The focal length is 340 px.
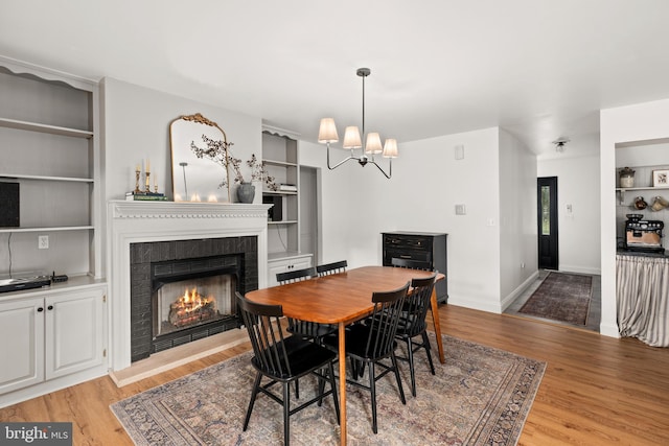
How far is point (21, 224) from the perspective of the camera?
2.77 metres

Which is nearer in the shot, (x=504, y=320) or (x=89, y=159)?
(x=89, y=159)

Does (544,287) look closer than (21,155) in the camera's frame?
No

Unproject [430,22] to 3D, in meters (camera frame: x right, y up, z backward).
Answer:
(0.59, 1.23, -2.05)

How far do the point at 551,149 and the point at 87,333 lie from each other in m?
7.13

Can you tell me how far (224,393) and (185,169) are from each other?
6.84 ft

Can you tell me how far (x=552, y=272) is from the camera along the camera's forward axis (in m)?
7.18

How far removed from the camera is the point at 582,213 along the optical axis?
22.6ft

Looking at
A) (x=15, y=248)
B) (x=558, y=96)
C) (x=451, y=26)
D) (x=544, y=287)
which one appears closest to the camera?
(x=451, y=26)

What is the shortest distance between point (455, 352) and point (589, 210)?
5554 millimetres

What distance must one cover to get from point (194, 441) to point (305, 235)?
377 centimetres

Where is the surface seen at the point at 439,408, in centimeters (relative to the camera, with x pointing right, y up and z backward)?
(73, -130, -234)

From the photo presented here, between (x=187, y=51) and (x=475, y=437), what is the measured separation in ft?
10.6

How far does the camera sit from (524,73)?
2.78 meters

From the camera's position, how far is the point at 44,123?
9.51ft

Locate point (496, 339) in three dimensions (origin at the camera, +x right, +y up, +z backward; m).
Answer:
(1.73, -1.25, -3.58)

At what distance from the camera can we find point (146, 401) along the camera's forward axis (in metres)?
2.45

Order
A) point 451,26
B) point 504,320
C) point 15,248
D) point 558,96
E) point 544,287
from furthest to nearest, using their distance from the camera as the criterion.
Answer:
point 544,287, point 504,320, point 558,96, point 15,248, point 451,26

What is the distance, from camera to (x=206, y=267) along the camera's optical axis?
137 inches

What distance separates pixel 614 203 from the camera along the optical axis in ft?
12.0

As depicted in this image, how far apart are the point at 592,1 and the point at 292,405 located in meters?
3.11

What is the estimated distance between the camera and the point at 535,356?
3172 millimetres

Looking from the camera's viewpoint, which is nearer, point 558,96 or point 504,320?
point 558,96
